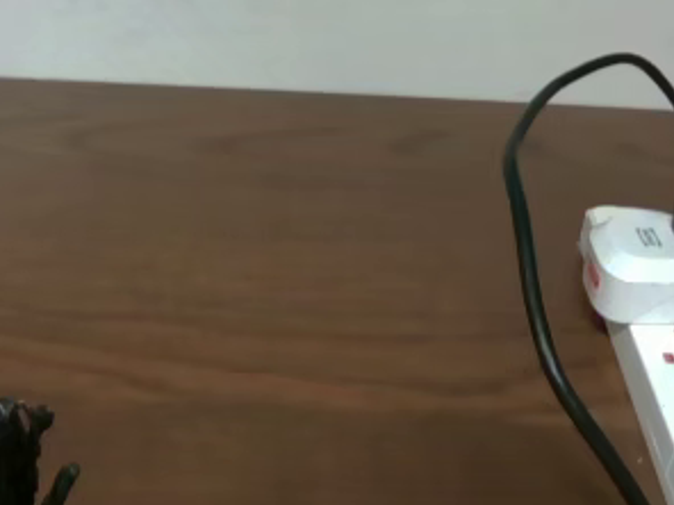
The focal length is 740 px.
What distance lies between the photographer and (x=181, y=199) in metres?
0.479

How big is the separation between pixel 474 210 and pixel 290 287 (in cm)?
13.6

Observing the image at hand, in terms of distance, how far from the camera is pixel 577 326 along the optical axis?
37.1 centimetres

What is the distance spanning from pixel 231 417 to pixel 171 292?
9.6 centimetres

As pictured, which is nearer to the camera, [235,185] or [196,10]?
[235,185]

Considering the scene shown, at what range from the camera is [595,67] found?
58.2cm

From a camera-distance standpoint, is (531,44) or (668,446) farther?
(531,44)

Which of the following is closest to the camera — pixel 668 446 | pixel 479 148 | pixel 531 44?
pixel 668 446

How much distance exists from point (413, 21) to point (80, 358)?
1.209ft

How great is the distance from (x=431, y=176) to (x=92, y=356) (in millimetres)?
249

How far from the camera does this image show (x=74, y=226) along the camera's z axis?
1.482ft

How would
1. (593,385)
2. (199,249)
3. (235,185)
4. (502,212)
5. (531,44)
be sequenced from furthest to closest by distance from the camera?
1. (531,44)
2. (235,185)
3. (502,212)
4. (199,249)
5. (593,385)

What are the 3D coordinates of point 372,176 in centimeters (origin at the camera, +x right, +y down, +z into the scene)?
(2.5, -5.2, 50.1)

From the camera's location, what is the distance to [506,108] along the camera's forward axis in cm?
59.5

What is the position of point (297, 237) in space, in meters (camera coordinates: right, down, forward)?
(-0.023, -0.009, 0.441)

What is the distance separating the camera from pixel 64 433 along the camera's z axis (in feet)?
1.056

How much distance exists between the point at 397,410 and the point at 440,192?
7.59 inches

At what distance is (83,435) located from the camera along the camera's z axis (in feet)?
1.056

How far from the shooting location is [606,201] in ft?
1.553

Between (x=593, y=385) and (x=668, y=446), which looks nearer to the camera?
(x=668, y=446)

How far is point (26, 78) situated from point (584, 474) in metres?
0.551

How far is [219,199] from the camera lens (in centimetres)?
47.9

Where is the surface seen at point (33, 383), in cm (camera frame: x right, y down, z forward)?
(-13.5, 5.8, 34.6)
